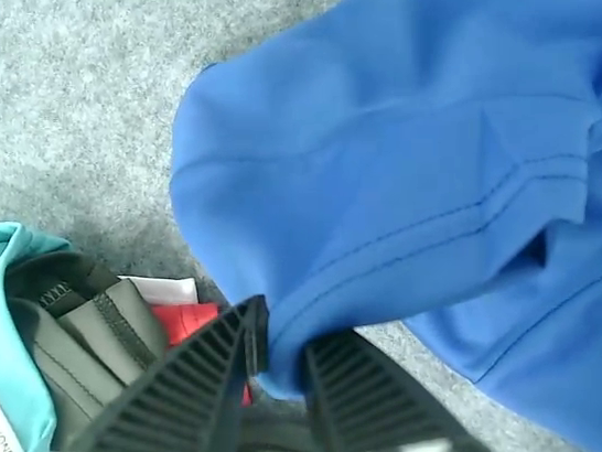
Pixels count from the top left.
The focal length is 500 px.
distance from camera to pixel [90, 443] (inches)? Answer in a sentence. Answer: The estimated depth of pixel [90, 443] from the camera is 3.1 inches.
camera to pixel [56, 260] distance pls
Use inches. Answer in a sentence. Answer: Pixel [56, 260] appears at a camera distance of 9.7 inches.
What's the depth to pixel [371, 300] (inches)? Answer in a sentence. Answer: Pixel [371, 300] has a depth from the camera of 4.5 inches.
